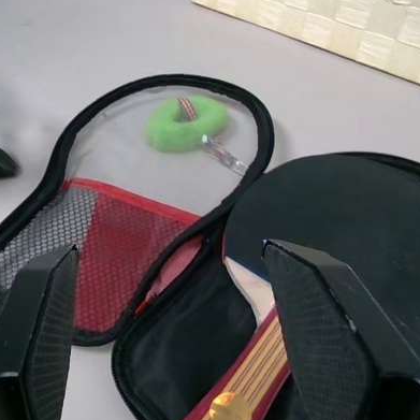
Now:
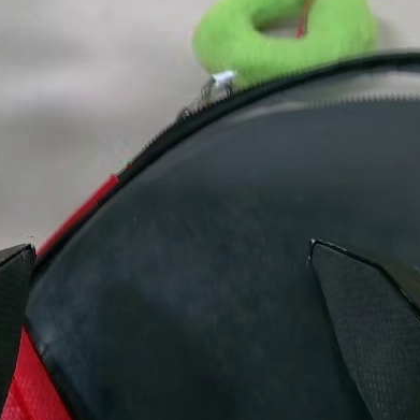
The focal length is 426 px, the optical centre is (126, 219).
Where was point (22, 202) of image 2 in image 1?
[148, 159]
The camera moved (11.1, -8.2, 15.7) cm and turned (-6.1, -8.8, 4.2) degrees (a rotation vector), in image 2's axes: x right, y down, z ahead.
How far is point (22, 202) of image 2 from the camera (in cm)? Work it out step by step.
Match in image 1: (148, 159)
Lens distortion: small
With the camera's turn undone = (148, 159) rotated by (6.1, 8.8, -4.2) degrees = (209, 106)
Parallax in x = 209 - 22 = 187 px
Pixels from centre = 209 - 126 = 83 px
Depth = (focal length × move right - pixels from centre × move ahead) / parallax = (426 × 11.1 - 83 × 15.7) / 187 = (4728.6 - 1303.1) / 187 = 3425.5 / 187 = 18.3 cm
